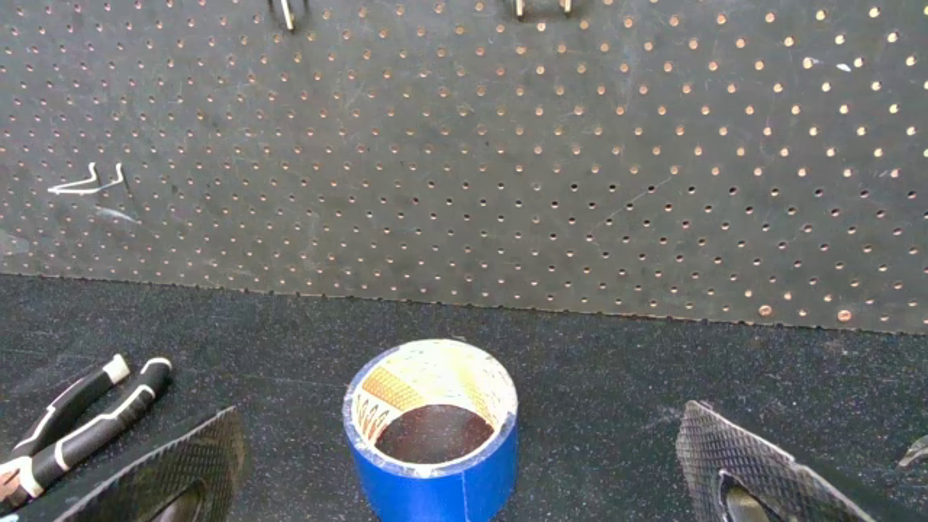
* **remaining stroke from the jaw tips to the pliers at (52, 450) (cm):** 11.2
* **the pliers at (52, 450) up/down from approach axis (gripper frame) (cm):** down 15.0
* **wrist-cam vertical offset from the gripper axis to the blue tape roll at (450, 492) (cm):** down 11.7
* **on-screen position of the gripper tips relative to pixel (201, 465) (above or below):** above
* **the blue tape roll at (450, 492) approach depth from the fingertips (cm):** 6.6
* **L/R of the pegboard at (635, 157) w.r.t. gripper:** right
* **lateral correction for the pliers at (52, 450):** left
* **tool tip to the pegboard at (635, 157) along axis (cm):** 23.8
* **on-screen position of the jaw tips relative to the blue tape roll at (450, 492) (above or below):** above
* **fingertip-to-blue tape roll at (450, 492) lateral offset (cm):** left 0.7
